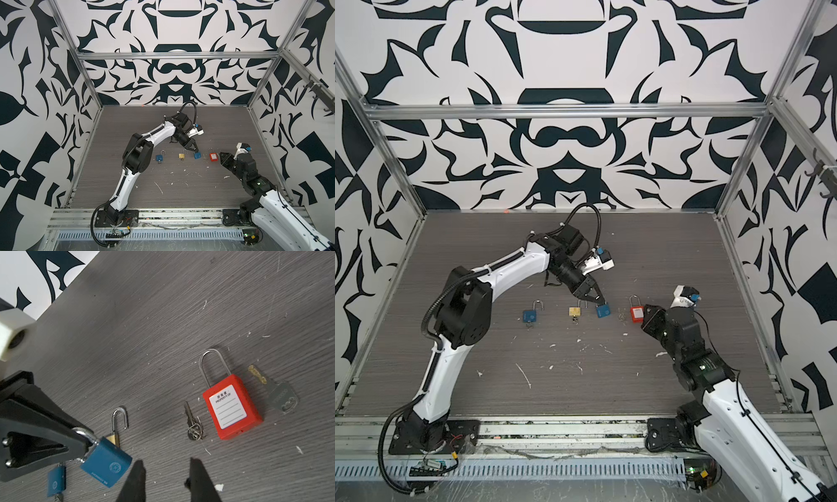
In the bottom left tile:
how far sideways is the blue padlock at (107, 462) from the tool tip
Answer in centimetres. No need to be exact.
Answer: Left by 5 centimetres
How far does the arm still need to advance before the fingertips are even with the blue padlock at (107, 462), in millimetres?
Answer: ~70 millimetres
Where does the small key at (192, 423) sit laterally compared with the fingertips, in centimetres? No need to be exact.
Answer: Right by 3 centimetres
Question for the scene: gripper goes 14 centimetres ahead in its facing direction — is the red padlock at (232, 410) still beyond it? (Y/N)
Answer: N
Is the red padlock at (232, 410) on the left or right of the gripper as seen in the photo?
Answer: Right
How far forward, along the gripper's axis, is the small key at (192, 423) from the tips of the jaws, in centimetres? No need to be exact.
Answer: ~12 centimetres
